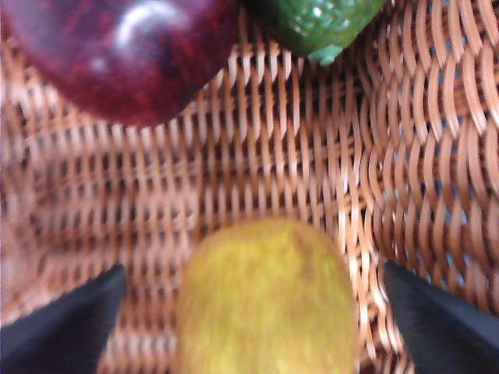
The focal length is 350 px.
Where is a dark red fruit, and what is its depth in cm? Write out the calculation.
Location: (118, 55)
Edge pixels: (33, 62), (224, 62)
Apparent span = 224 - 33 = 191 px
True span ≈ 5.1 cm
Depth = focal length × true span / apparent span = 350 × 5.1 / 191 = 9.3 cm
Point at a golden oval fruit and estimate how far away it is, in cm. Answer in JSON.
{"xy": [265, 299], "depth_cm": 9.5}
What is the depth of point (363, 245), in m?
0.14
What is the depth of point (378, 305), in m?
0.14
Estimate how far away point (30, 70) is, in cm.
13.6
